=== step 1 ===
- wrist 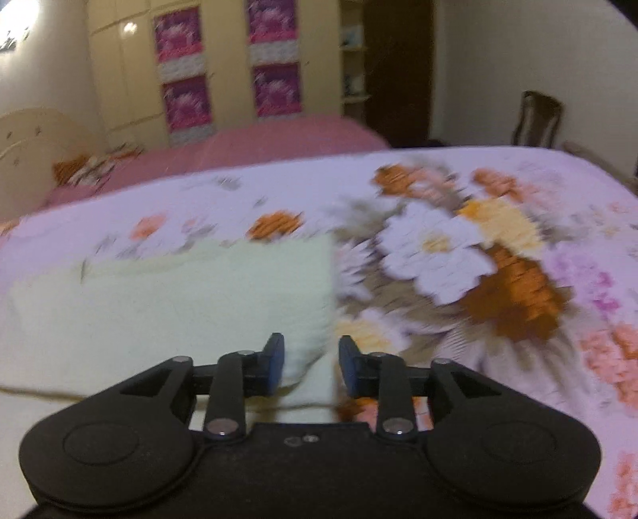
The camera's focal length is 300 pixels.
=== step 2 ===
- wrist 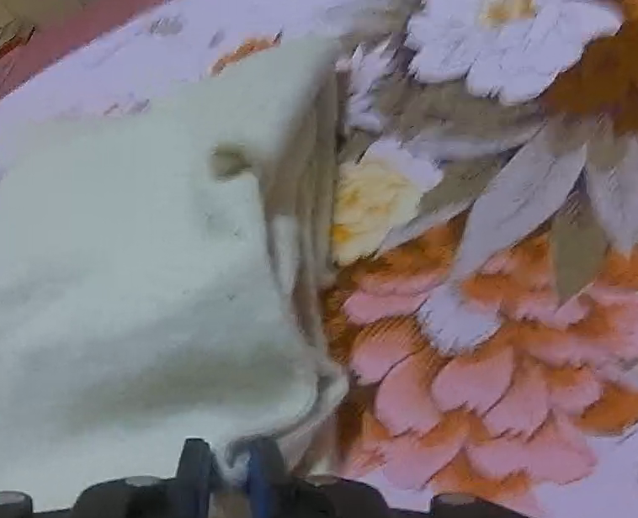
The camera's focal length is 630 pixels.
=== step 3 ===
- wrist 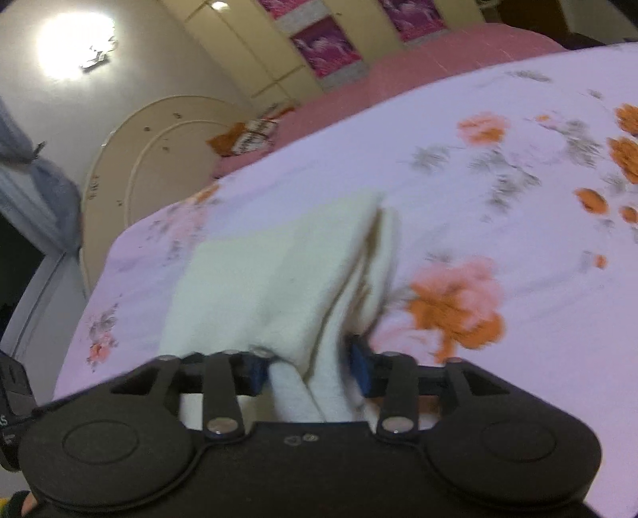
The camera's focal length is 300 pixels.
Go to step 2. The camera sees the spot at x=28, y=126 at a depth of 1.6 feet.
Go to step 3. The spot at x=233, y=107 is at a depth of 6.3 feet.
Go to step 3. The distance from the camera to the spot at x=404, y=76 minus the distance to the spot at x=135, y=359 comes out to 2.6 feet.
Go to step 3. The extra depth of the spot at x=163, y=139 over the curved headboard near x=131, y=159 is 0.6 feet.
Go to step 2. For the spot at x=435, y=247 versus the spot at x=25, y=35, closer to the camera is the spot at x=435, y=247.
